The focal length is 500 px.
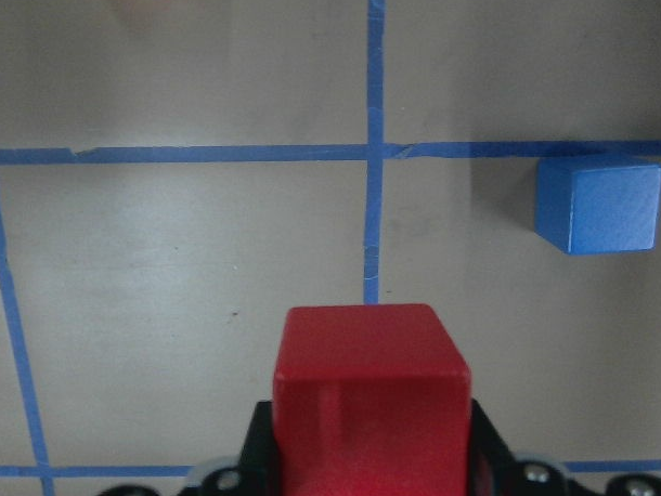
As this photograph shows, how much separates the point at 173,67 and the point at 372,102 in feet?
0.39

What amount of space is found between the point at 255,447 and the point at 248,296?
216 mm

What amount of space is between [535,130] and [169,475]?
0.36m

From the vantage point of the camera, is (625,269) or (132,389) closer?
(625,269)

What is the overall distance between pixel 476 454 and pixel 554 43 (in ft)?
0.84

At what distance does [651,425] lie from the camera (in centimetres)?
36.7

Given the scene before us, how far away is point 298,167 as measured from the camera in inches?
12.31

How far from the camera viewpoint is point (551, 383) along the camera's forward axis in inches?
14.07

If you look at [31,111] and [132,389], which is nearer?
[31,111]

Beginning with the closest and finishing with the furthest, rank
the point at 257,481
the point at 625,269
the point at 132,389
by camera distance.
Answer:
the point at 257,481 → the point at 625,269 → the point at 132,389

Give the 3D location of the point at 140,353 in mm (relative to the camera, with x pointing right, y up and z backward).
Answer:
(-133, -74, -351)

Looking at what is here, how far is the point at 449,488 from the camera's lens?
0.441ft

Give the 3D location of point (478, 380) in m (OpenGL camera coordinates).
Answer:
(0.105, -0.094, -0.357)

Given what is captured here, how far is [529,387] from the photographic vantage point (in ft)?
1.18

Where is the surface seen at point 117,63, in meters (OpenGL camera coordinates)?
(-0.126, 0.109, -0.295)

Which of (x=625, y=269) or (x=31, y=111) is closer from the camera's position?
(x=31, y=111)

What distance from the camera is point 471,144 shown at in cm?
30.7

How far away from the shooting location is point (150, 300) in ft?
1.11

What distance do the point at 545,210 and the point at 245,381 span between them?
0.23 m

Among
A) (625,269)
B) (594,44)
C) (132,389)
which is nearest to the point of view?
(594,44)

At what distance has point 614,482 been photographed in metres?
0.10

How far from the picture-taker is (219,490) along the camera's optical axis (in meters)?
0.11

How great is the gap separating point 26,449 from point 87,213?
0.639 feet
